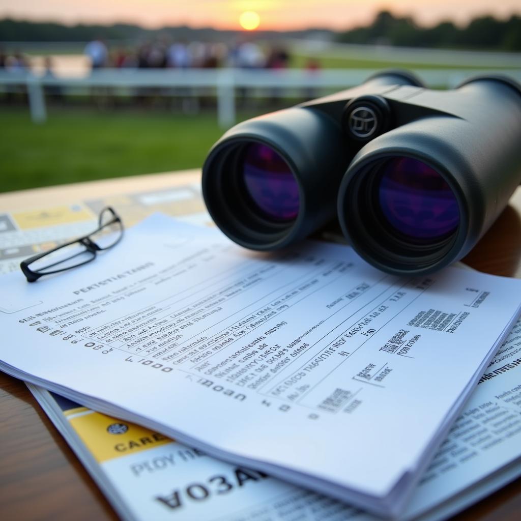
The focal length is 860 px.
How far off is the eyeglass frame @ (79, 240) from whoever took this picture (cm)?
81.6
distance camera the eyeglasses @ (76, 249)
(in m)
0.829
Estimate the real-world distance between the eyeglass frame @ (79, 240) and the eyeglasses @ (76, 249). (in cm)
1.6
